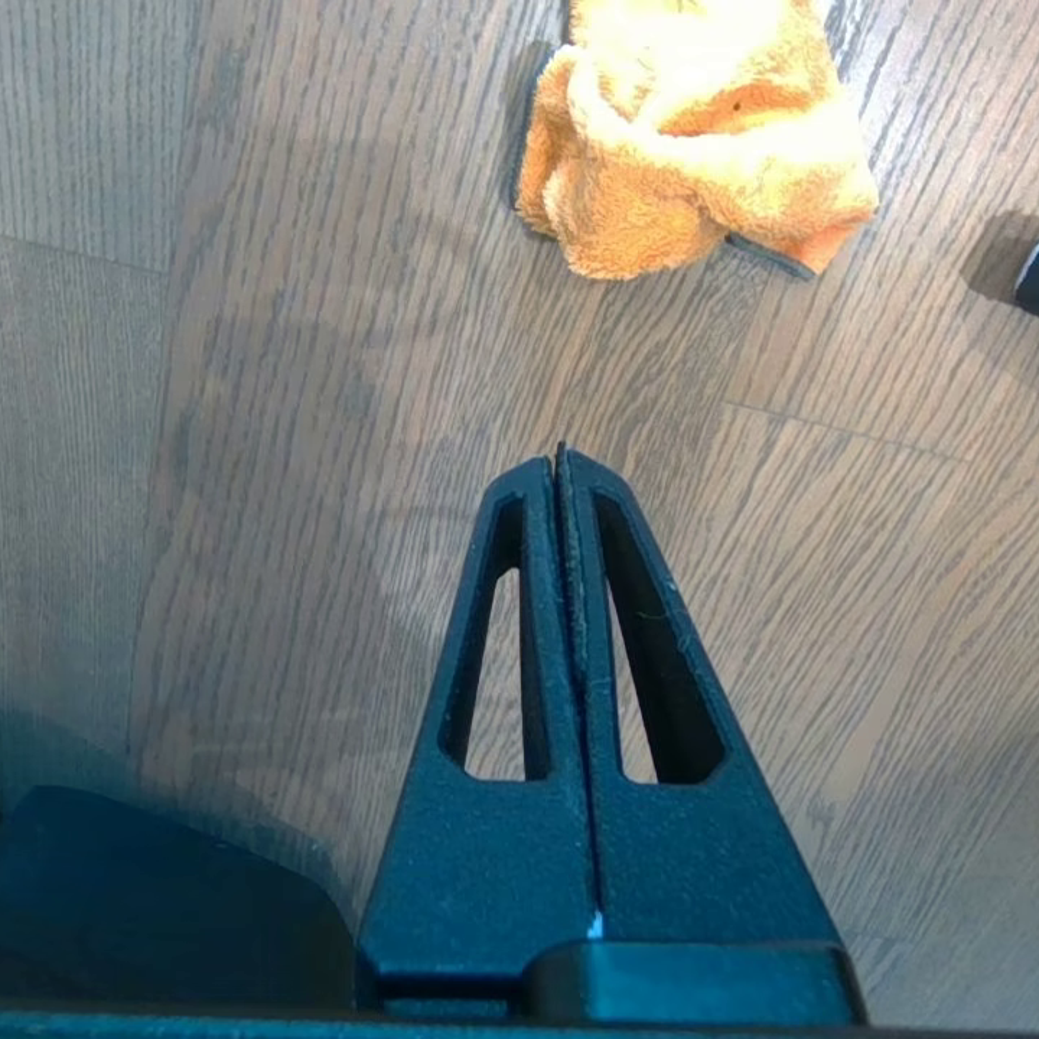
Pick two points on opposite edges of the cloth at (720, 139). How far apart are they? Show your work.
True size: about 12.9 cm
Edges: (527, 139), (862, 139)
Size in pixels = 862 - 527 = 335 px
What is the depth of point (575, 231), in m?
0.33
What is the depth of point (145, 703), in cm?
50.2
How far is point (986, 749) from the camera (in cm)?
51.3
